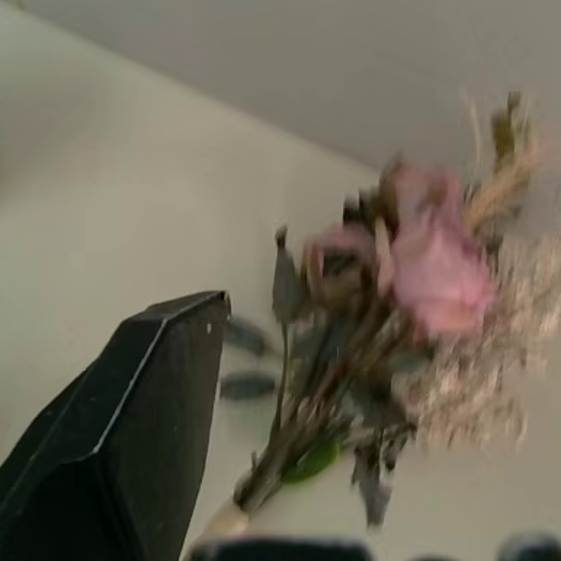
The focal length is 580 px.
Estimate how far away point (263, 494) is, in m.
0.23
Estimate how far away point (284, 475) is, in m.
0.22
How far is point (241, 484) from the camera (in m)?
0.23
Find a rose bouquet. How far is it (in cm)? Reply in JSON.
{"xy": [414, 308], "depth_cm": 21.3}
